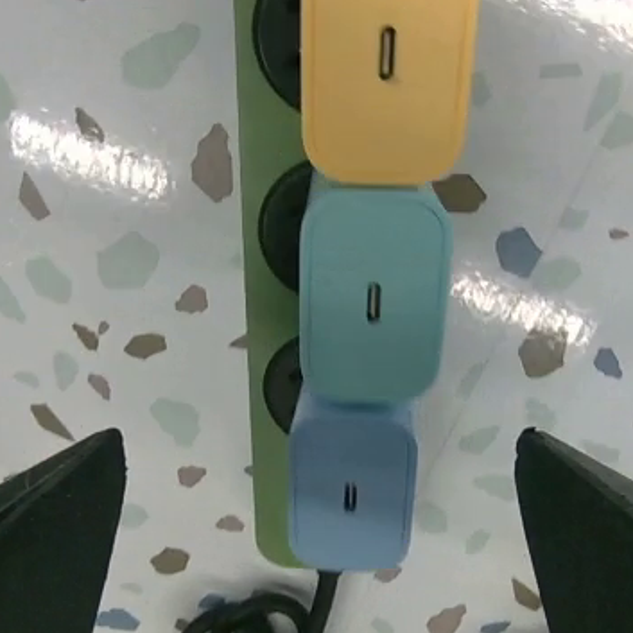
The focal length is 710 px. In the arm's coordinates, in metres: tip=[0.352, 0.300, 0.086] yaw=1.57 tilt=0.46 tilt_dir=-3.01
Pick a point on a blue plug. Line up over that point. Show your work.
Blue plug: at (352, 452)
Going straight down, the gripper lands at: (317, 449)
Error right in the picture ≈ 0.008 m
Error up in the picture ≈ 0.001 m
Picture right, in the arm's axes = (cos(yaw), sin(yaw)) = (cos(1.57), sin(1.57)) = (0.001, 1.000)
Picture up, in the arm's axes = (-sin(yaw), cos(yaw)) = (-1.000, 0.001)
Move = error right * picture right + error up * picture up = 0.008 * (0.001, 1.000) + 0.001 * (-1.000, 0.001) = (-0.001, 0.008) m
Goal = tip + move = (0.352, 0.300) + (-0.001, 0.008) = (0.351, 0.308) m
Length of the move = sqrt((-0.001)^2 + 0.008^2) = 0.008 m
Lined up before moving (within 0.02 m)? 0.008 < 0.02, so yes
